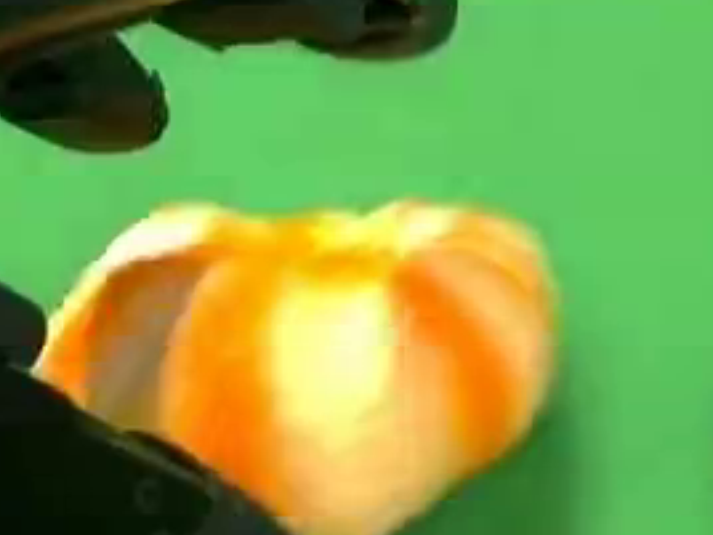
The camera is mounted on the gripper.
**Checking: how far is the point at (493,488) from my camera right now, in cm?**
Measured from the camera, the point at (493,488) is 21.5 cm away.

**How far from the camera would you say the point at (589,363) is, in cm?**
The point at (589,363) sits 24.2 cm from the camera.

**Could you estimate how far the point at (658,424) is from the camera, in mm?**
The camera sees the point at (658,424) at a depth of 223 mm.

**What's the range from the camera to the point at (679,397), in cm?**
The point at (679,397) appears at a camera distance of 22.9 cm.

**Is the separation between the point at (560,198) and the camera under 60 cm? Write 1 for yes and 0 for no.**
1

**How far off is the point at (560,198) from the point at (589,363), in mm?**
The point at (589,363) and the point at (560,198) are 70 mm apart.

